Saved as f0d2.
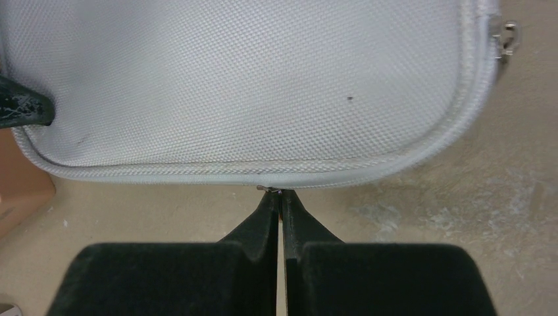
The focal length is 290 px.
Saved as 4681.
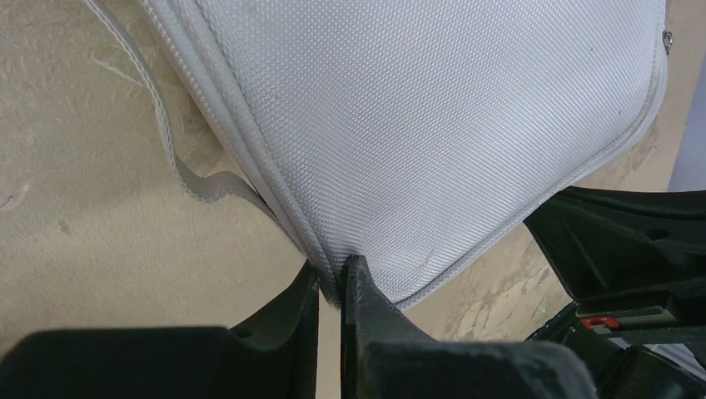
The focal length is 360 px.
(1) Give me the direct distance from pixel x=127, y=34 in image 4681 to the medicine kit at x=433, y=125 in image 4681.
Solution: 13.3 centimetres or so.
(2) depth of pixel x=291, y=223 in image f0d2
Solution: I'd estimate 9.4 centimetres.
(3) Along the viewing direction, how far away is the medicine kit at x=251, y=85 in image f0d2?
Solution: It's about 11.4 centimetres away.
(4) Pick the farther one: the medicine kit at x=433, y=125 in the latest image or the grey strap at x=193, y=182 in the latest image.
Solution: That's the grey strap.
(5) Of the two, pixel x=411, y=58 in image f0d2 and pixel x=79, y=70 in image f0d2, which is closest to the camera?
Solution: pixel x=411, y=58 in image f0d2
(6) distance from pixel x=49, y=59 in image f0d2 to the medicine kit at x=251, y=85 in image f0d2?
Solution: Looks like 10.5 centimetres.
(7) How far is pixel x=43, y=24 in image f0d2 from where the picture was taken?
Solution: 13.7 centimetres.
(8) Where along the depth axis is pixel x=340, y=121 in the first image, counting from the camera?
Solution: Estimated at 10.6 centimetres.
